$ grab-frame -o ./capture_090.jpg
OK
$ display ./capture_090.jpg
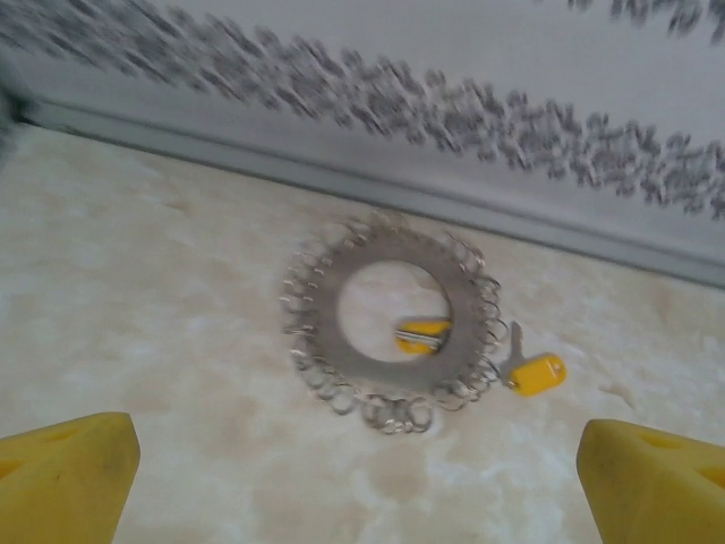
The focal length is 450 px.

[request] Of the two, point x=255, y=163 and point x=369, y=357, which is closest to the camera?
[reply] Point x=369, y=357 is closest.
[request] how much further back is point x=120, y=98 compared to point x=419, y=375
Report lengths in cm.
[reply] The gap is 6.3 centimeters.
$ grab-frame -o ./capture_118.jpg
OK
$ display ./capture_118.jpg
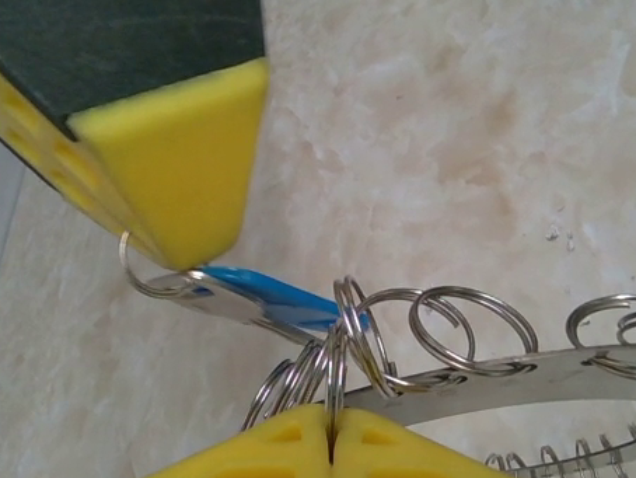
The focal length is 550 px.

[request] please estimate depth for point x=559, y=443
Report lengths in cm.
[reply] The depth is 23.6 centimeters.
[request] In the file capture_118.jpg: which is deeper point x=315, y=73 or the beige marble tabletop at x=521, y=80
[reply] Point x=315, y=73, I'd say.
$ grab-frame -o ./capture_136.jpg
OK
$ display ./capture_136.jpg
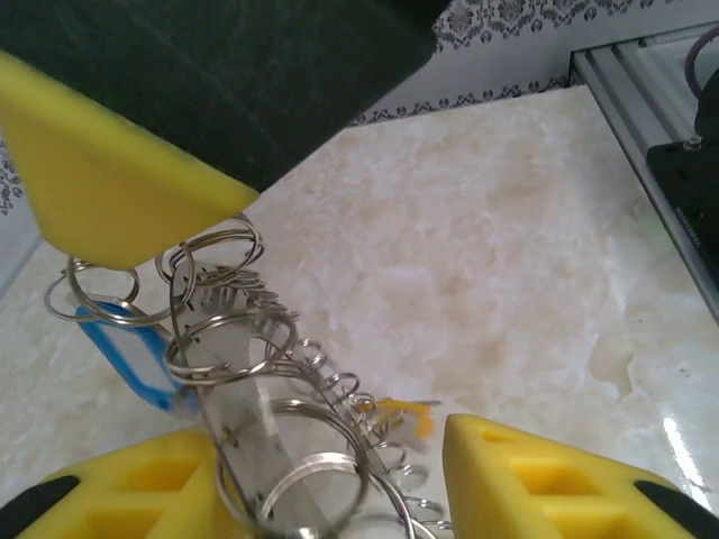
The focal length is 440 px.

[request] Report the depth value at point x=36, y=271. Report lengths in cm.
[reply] Somewhere near 54.5 centimeters.
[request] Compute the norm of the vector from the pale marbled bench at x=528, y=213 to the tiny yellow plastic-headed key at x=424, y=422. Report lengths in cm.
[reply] Around 21.6 centimeters, point to point.
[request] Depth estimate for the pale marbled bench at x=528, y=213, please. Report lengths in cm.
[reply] Approximately 40.3 centimeters.
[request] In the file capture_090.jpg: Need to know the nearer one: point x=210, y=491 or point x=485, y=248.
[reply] point x=210, y=491
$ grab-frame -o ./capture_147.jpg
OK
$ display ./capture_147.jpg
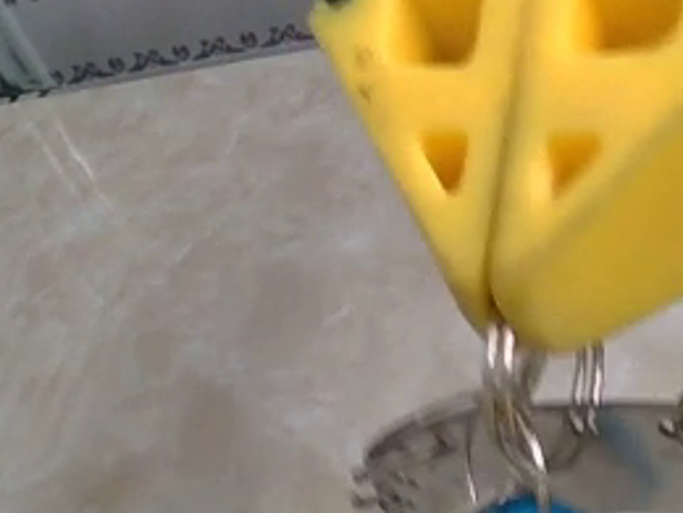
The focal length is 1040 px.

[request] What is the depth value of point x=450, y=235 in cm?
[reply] Its depth is about 9.6 centimeters.
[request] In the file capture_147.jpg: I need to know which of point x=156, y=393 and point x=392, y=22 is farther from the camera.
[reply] The farther one is point x=156, y=393.
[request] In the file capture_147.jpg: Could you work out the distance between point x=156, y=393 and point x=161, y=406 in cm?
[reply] It comes to 1.0 centimeters.
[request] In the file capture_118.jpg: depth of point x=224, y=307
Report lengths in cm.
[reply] 11.5 centimeters.
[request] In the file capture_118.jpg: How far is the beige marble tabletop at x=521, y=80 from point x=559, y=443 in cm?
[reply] It's about 20.5 centimeters.
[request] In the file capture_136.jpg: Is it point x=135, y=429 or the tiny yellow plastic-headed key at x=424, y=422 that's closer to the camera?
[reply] Should be the tiny yellow plastic-headed key at x=424, y=422.
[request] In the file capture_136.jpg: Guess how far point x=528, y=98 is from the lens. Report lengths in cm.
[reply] Looks like 51.6 centimeters.
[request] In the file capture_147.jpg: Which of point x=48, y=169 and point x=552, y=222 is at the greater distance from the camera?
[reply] That would be point x=48, y=169.
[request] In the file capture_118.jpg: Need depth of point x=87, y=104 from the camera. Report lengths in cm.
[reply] The camera is 8.0 centimeters from point x=87, y=104.
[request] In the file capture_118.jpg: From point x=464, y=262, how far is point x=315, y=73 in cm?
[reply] 22.0 centimeters or so.
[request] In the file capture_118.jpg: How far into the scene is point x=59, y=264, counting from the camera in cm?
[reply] The depth is 54.5 centimeters.
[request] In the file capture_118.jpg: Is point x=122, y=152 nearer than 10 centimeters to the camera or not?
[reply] yep
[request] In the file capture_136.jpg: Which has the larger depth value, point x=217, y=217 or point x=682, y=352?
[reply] The farther one is point x=682, y=352.
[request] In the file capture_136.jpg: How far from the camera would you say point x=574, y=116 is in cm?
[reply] The camera is 47.4 centimeters from point x=574, y=116.
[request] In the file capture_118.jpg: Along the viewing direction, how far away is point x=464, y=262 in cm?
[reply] It's 29.7 centimeters away.
